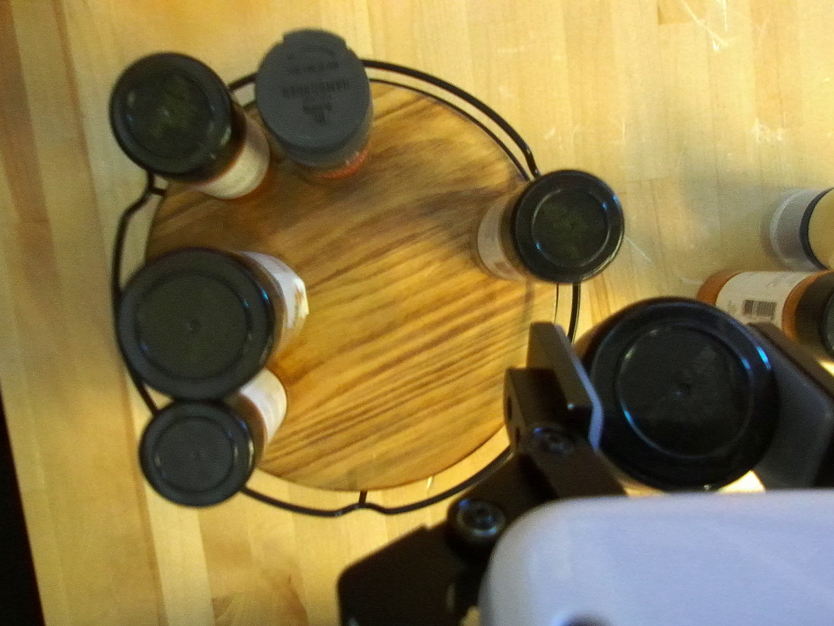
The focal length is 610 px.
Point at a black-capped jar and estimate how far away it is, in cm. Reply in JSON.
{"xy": [190, 135], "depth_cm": 22.3}
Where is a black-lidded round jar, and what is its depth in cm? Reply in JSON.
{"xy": [313, 98], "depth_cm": 22.1}
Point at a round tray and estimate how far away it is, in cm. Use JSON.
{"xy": [410, 342], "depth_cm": 34.3}
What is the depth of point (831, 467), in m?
0.12
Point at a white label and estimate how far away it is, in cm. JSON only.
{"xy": [753, 294], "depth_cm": 32.4}
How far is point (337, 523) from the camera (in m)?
0.38
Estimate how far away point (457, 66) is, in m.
0.36
